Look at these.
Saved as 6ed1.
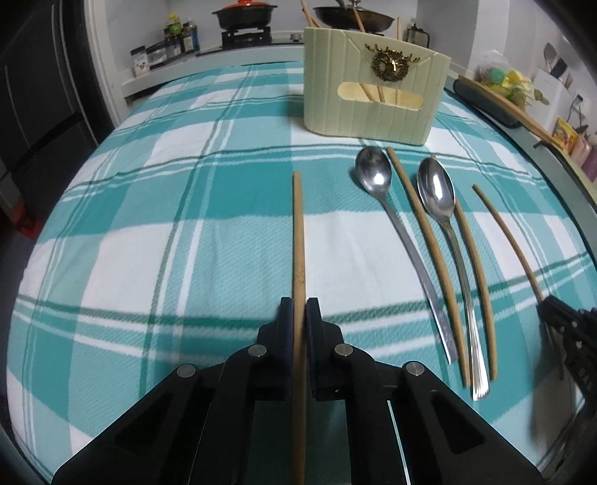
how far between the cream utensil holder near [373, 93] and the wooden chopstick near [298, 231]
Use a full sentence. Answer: The 3D distance between the cream utensil holder near [373, 93] and the wooden chopstick near [298, 231] comes to 6.6 in.
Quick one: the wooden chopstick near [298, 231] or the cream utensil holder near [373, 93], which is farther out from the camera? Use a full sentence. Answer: As for the cream utensil holder near [373, 93] and the wooden chopstick near [298, 231], the farther away is the cream utensil holder.
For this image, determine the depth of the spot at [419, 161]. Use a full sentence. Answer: Relative to the camera, the spot at [419, 161] sits at a depth of 8.3 in.
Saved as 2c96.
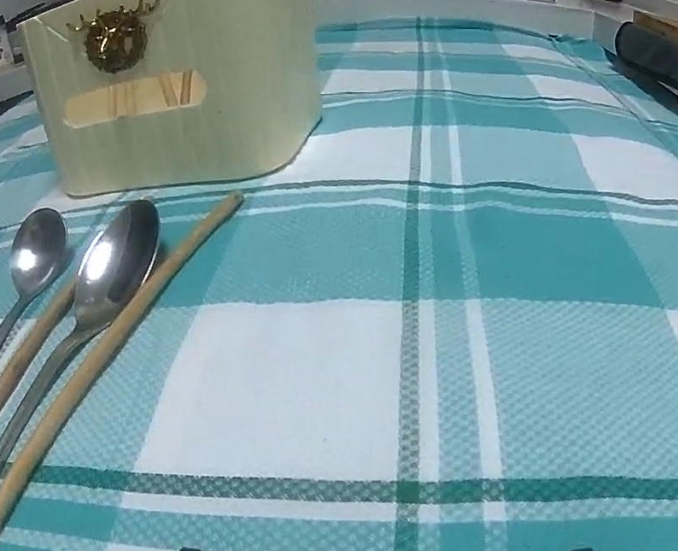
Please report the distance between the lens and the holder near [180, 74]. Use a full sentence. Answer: The holder near [180, 74] lies at roughly 9.9 in from the camera.
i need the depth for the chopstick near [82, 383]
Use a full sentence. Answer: Looking through the camera, the chopstick near [82, 383] is about 6.4 in away.
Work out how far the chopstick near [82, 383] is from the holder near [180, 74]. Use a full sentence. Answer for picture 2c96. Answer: From the chopstick near [82, 383] to the holder near [180, 74] it is 6.5 in.
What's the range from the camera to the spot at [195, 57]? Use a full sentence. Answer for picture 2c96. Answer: The spot at [195, 57] lies at roughly 9.7 in from the camera.
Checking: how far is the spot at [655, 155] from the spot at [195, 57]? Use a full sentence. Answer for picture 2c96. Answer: The vector from the spot at [655, 155] to the spot at [195, 57] has a length of 10.9 in.
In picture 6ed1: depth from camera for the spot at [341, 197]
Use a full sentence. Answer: The estimated depth of the spot at [341, 197] from the camera is 6.9 in.
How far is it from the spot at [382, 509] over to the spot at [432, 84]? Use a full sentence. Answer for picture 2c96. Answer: The straight-line distance between the spot at [382, 509] and the spot at [432, 84] is 14.7 in.
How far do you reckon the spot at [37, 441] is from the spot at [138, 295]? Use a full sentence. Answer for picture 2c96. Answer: The estimated distance from the spot at [138, 295] to the spot at [37, 441] is 2.8 in.
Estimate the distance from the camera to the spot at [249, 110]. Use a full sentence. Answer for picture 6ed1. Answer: Relative to the camera, the spot at [249, 110] sits at a depth of 11.0 in.
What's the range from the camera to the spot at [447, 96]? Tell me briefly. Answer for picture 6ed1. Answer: The depth of the spot at [447, 96] is 17.0 in.
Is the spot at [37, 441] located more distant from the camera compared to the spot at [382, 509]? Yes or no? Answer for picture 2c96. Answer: yes
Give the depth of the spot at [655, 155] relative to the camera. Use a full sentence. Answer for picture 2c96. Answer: Along the camera's viewing axis, the spot at [655, 155] is 11.6 in out.
